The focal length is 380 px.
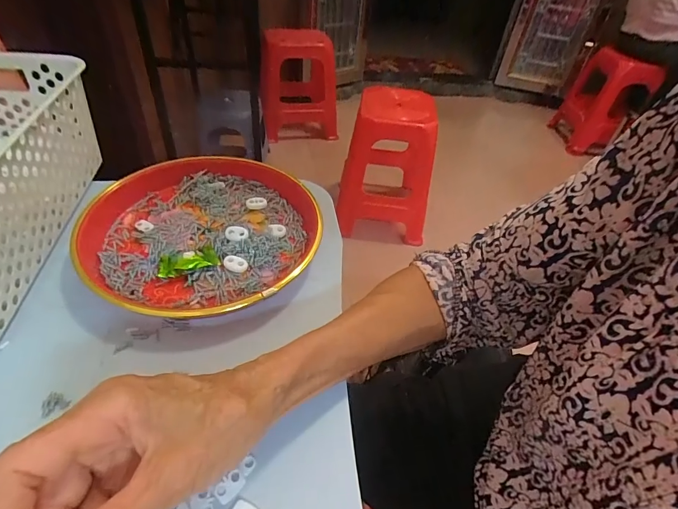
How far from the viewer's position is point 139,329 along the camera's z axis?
30.6 cm

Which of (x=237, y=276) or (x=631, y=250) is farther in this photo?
(x=237, y=276)

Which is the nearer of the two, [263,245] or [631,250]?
[631,250]

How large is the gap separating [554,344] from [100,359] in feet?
1.162

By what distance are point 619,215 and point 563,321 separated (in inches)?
3.59

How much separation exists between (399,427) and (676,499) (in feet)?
1.066

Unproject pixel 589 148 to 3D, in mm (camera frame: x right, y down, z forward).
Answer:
(1419, -601, 2152)

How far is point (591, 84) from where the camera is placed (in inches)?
78.33

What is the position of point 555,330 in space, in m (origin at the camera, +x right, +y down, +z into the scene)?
(0.170, 0.059, 0.298)

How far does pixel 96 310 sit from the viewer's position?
315 mm

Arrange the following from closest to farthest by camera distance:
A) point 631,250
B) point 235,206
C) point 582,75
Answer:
1. point 631,250
2. point 235,206
3. point 582,75

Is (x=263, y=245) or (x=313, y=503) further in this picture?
(x=263, y=245)

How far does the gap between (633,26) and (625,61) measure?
0.646 ft

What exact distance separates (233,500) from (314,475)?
0.051m

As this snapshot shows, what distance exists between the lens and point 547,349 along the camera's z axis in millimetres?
312

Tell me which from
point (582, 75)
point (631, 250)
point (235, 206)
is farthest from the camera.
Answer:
point (582, 75)

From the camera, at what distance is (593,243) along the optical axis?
9.83 inches

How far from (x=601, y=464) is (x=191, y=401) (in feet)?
0.859

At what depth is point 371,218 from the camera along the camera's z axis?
4.905ft

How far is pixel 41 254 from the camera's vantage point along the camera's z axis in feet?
1.108

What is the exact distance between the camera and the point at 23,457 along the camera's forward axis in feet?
0.519

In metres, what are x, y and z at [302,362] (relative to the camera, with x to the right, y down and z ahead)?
(-0.023, 0.068, 0.237)

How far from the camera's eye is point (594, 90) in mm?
2013
